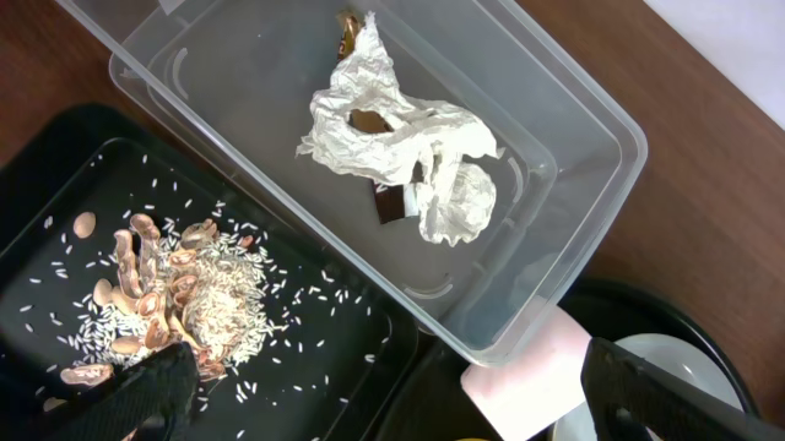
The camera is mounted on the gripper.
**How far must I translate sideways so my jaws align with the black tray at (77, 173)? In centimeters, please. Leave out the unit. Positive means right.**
-21.7

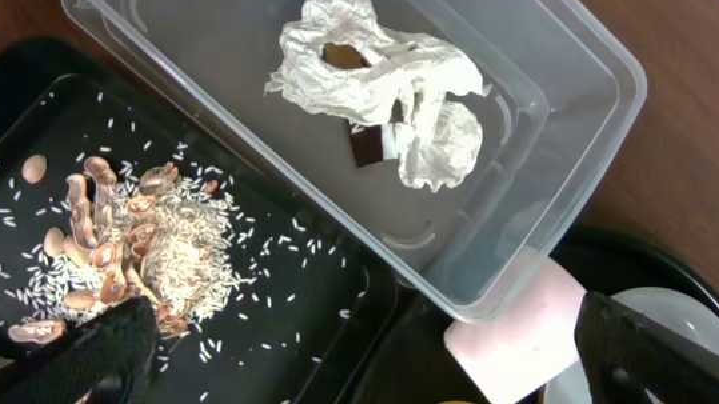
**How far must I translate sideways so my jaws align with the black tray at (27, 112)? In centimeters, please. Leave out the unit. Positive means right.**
-21.7

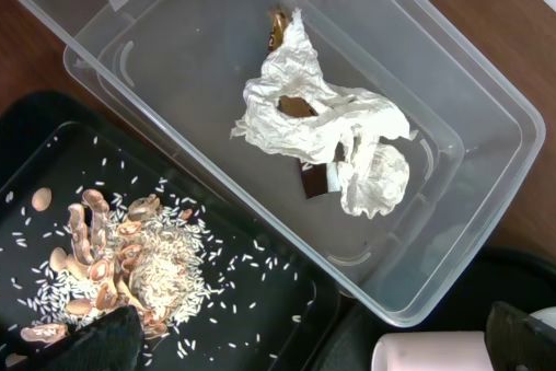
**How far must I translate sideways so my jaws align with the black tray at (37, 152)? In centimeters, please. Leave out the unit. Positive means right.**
-21.6

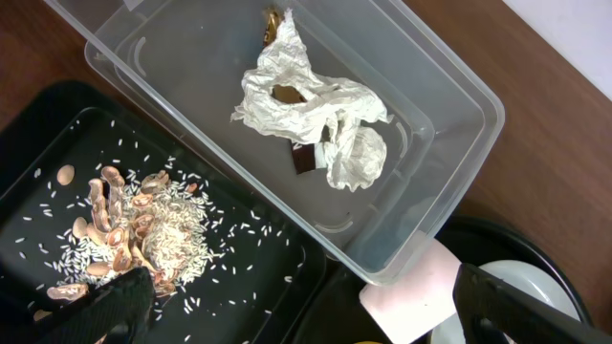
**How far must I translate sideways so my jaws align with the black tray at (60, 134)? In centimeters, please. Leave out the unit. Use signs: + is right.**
-21.7

